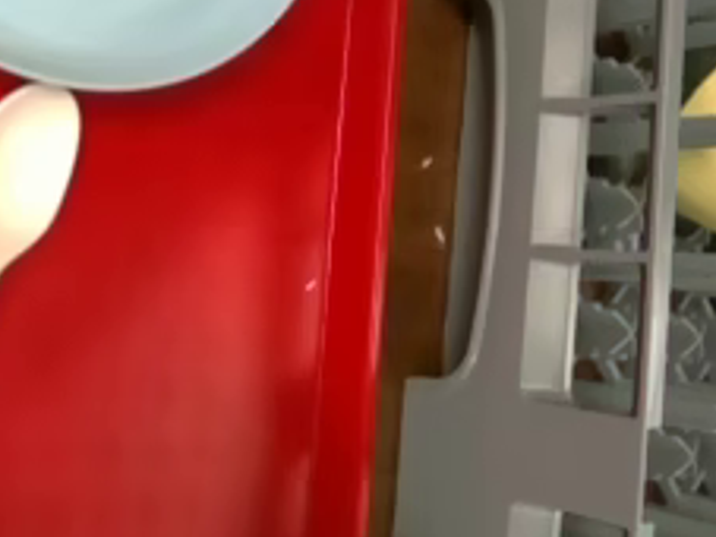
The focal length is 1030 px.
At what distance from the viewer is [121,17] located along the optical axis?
31.0 cm

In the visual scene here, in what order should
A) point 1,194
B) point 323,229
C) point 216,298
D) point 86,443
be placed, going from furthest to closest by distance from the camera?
point 323,229, point 216,298, point 86,443, point 1,194

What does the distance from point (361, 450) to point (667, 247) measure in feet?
0.410

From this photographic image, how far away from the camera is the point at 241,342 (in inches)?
13.74

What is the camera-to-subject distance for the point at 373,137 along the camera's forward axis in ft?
1.220

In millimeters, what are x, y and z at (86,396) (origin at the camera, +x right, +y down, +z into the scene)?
(-83, 39, 311)

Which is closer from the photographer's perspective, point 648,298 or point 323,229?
point 648,298

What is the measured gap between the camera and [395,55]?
37.4 centimetres

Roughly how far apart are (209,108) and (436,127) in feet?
0.356

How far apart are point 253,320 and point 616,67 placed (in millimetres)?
151

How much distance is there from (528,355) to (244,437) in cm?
10.2

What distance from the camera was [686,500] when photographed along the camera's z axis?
1.396ft

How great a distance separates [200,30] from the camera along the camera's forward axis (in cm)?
32.1

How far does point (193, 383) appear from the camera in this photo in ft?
1.106

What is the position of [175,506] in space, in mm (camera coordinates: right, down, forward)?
(-60, 77, 334)

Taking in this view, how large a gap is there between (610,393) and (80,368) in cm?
17.3

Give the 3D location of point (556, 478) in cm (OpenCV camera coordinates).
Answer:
(6.5, 6.9, 35.2)

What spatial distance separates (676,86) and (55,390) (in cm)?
21.9

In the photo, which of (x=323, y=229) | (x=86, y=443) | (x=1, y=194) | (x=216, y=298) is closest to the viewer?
(x=1, y=194)

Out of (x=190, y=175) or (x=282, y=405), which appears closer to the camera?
(x=190, y=175)

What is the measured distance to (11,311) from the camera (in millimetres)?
294

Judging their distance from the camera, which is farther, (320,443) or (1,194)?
(320,443)

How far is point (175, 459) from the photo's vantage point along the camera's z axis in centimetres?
33.3
